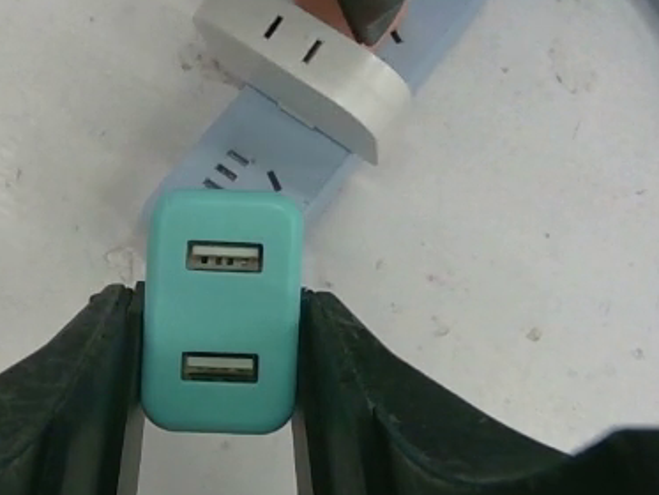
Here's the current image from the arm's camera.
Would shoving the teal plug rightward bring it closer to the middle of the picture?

yes

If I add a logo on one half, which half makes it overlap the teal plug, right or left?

left

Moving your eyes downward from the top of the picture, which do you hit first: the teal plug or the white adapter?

the white adapter

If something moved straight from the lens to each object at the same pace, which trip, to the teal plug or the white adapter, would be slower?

the white adapter

